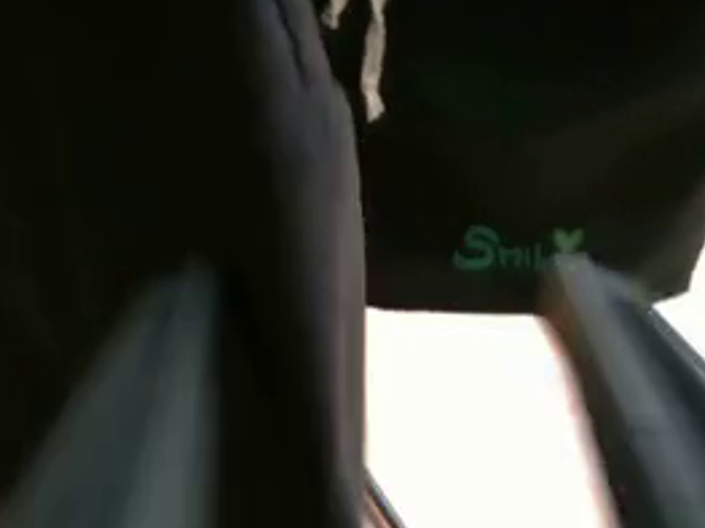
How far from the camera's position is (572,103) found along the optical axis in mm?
493

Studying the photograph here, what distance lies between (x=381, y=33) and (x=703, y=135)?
0.194 m

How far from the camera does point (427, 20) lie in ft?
1.564

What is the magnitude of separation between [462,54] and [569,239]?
16.9 cm

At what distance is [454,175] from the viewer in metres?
0.553

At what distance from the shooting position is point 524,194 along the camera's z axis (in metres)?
0.560

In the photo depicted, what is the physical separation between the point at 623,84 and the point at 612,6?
45mm

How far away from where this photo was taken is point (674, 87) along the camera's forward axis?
47.7 cm

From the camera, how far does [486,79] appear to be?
49.4cm

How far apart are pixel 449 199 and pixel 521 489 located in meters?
0.705

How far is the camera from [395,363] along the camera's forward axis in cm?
126.9

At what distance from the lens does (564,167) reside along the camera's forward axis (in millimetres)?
537

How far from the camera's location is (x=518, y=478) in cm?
117.1

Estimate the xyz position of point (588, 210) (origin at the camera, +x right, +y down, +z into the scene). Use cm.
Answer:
(15.1, -3.3, 56.9)

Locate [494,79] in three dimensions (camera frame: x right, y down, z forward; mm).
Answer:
(78, -101, 493)

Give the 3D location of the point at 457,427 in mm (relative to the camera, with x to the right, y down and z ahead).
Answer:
(145, 231, 1211)
